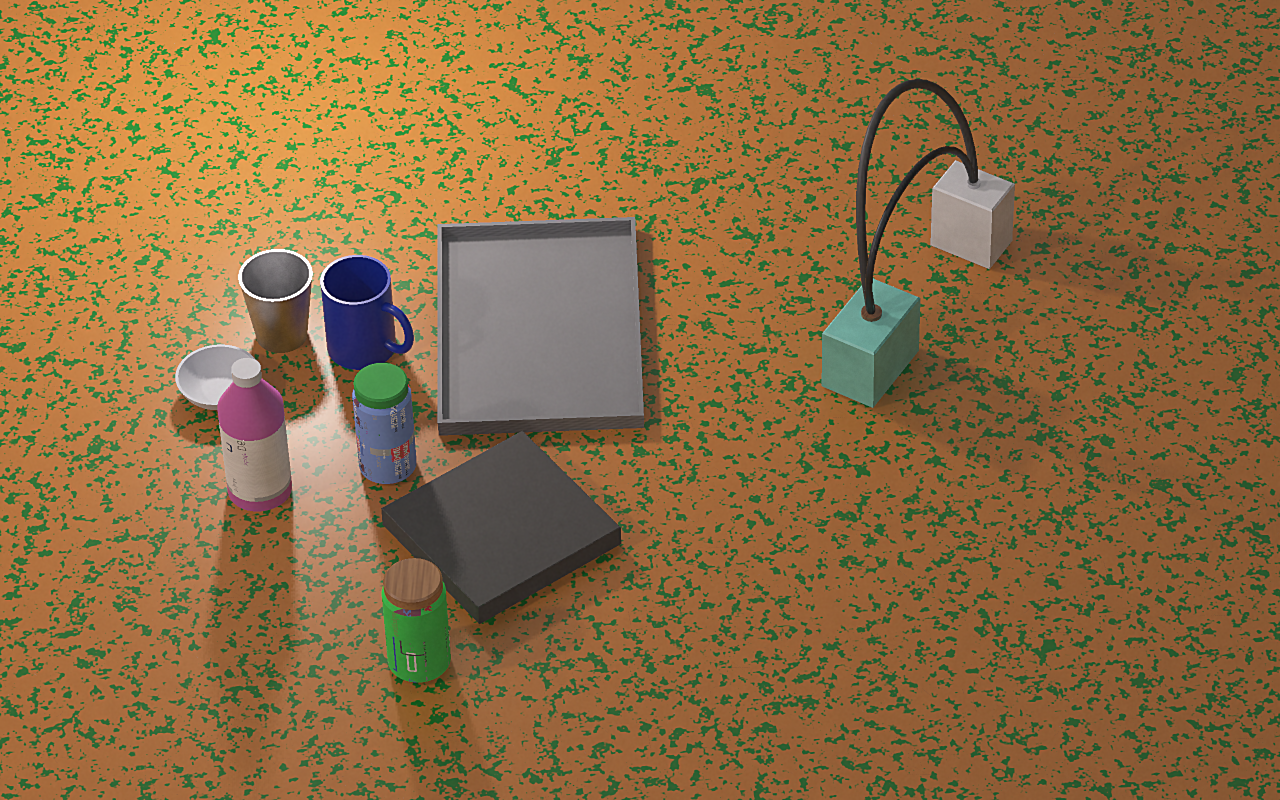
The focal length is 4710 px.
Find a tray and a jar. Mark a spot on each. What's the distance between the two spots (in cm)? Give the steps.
Tray: at (538, 326), depth: about 508.9 cm
Jar: at (384, 423), depth: about 486.3 cm
Difference across the image: about 18.6 cm
Depth difference = 508.9 - 486.3 = 22.6 cm
Straight-line distance = sqrt(difference across the image^2 + depth difference^2) = sqrt(18.6^2 + 22.6^2) = 29.3 cm
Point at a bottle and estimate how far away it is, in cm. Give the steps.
Location: (254, 440)
Edge pixels: (221, 438), (285, 431)
Span in pixels = sqrt((285 - 221)^2 + (438 - 431)^2) = 64 px
True span: about 6.6 cm
Distance from the camera = focal length * true span / span in pixels = 4710 * 6.6 / 64 = 485.7 cm
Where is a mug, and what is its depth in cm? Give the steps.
Location: (361, 313)
Edge pixels: (345, 256), (376, 362)
Span in pixels = sqrt((376 - 345)^2 + (362 - 256)^2) = 110 px
True span: about 11.8 cm
Distance from the camera = focal length * true span / span in pixels = 4710 * 11.8 / 110 = 505.3 cm
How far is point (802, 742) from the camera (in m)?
4.682
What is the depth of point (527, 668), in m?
4.757
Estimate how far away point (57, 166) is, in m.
5.284
